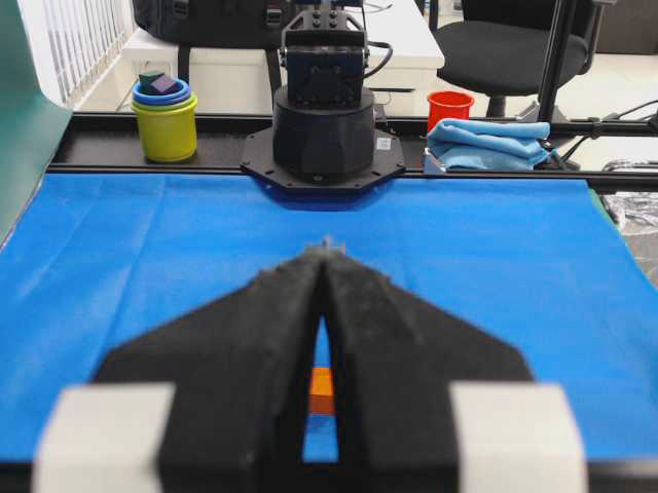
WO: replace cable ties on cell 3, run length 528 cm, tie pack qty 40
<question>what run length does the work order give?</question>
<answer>528 cm</answer>
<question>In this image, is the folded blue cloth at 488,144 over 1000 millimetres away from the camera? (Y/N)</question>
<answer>N</answer>
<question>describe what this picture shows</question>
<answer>A gripper's dark fingers with white pads reach over a blue-covered table with an orange block on it, with a black robot base, stacked cups, a red cup and a folded blue cloth along the far edge.</answer>
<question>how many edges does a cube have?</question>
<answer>A cube has 12 edges.</answer>
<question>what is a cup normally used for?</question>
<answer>It's used for holding drinks or other small contents.</answer>
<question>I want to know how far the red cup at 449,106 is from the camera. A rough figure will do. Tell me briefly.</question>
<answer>838 millimetres.</answer>
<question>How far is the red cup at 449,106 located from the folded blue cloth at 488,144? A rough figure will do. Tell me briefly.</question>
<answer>Estimated: 86 millimetres.</answer>
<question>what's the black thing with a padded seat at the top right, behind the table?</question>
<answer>an office chair</answer>
